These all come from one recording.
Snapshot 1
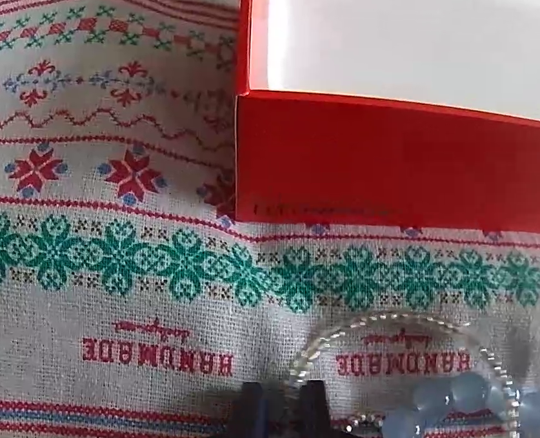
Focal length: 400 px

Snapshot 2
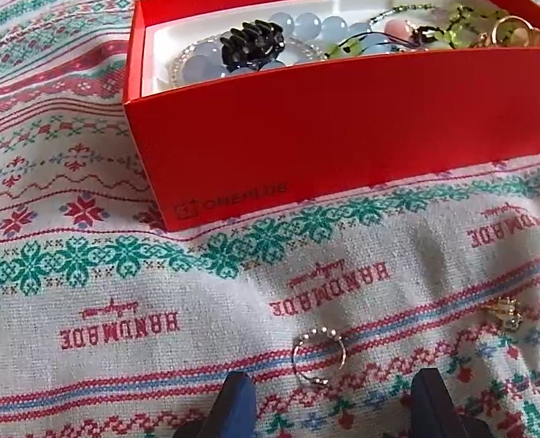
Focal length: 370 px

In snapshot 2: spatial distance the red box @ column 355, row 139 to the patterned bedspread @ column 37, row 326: 12.5 cm.
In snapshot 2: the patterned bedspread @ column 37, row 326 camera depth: 12.9 cm.
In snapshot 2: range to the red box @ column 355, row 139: 15.1 cm.
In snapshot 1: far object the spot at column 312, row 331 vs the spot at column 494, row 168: The spot at column 312, row 331.
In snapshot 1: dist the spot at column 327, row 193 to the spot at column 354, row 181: 0.9 cm.
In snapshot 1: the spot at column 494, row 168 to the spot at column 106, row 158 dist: 10.2 cm.
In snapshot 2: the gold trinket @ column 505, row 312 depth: 12.6 cm.
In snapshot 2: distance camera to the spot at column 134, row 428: 11.1 cm.
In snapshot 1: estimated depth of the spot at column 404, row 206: 12.8 cm.
